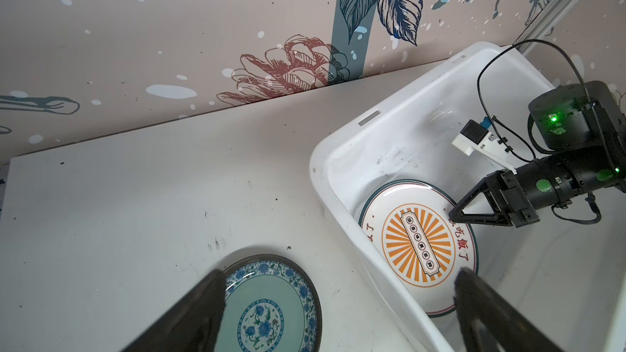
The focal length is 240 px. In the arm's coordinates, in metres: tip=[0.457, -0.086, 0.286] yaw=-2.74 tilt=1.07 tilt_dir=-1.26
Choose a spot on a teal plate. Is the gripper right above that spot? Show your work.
Teal plate: at (271, 326)
Spot straight below the gripper: (305, 307)
Offset right in the image ≈ -0.041 m
Offset up in the image ≈ -0.019 m
Image right, in the arm's axes = (cos(yaw), sin(yaw)) = (cos(-2.74), sin(-2.74)) = (-0.920, -0.391)
Image up, in the arm's axes = (-sin(yaw), cos(yaw)) = (0.391, -0.920)
Move = offset right × image right + offset up × image up = -0.041 × (-0.920, -0.391) + (-0.019) × (0.391, -0.920) = (0.030, 0.034) m
Goal = tip + move = (0.457, -0.086) + (0.030, 0.034) = (0.487, -0.052) m
Length of the move = √(0.030² + 0.034²) = 0.045 m
Lined up (within 0.02 m)? 0.045 ≥ 0.02, so no
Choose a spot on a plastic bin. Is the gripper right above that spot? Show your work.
Plastic bin: at (565, 269)
Spot straight below the gripper: (305, 307)
Offset right in the image ≈ 0.338 m
Offset up in the image ≈ 0.034 m
Image right, in the arm's axes = (cos(yaw), sin(yaw)) = (cos(-2.74), sin(-2.74)) = (-0.920, -0.391)
Image up, in the arm's axes = (-sin(yaw), cos(yaw)) = (0.391, -0.920)
Move = offset right × image right + offset up × image up = 0.338 × (-0.920, -0.391) + 0.034 × (0.391, -0.920) = (-0.298, -0.163) m
Goal = tip + move = (0.457, -0.086) + (-0.298, -0.163) = (0.159, -0.249) m
Length of the move = √((-0.298)² + (-0.163)²) = 0.340 m
Lined up (within 0.02 m)? 0.340 ≥ 0.02, so no
